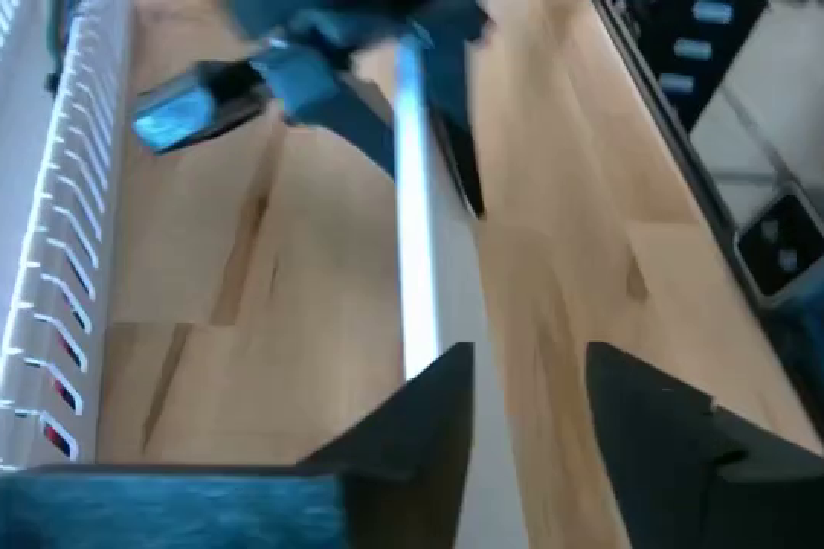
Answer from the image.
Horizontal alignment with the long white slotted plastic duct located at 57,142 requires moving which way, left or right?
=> Left, judging by the image.
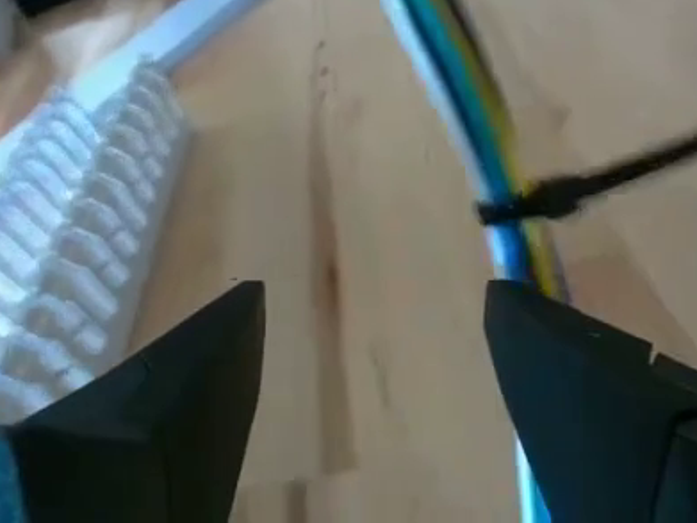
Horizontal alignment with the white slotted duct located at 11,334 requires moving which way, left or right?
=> Left, judging by the image.
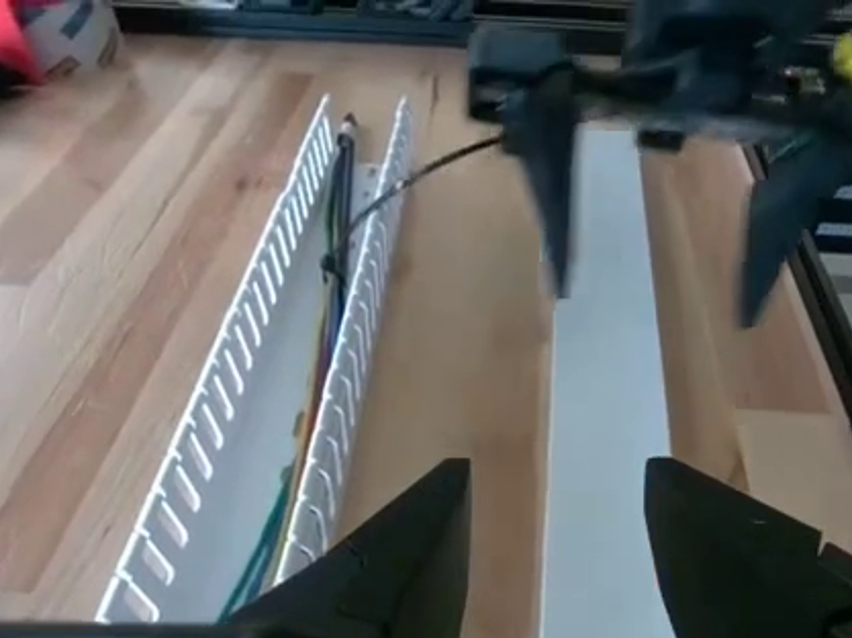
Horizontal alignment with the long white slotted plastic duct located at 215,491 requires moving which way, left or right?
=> Left, judging by the image.
